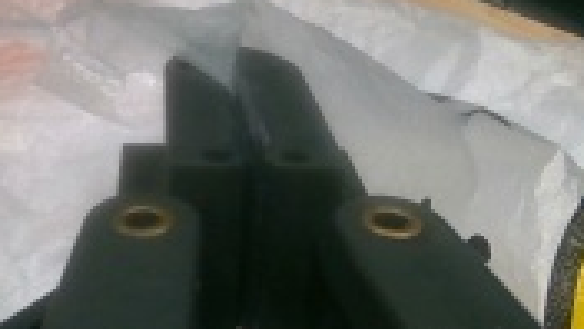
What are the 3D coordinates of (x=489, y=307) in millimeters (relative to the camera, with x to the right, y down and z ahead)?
(16, 12, 66)

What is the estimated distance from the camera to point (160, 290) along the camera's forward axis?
64mm

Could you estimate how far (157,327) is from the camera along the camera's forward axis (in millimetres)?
59

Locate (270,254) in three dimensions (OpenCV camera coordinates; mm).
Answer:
(-3, 10, 82)

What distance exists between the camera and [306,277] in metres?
0.083

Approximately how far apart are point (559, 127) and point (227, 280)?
24.1 cm

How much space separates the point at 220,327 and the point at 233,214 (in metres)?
0.013

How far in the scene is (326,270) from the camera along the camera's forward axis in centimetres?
7.8

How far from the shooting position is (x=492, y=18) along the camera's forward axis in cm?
49.9

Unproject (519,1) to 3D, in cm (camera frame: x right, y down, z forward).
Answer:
(53.7, -39.6, 181.9)

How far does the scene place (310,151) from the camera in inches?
3.35

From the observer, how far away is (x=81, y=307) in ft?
0.197

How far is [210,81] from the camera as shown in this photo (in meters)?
0.111

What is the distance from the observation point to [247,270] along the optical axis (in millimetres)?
85
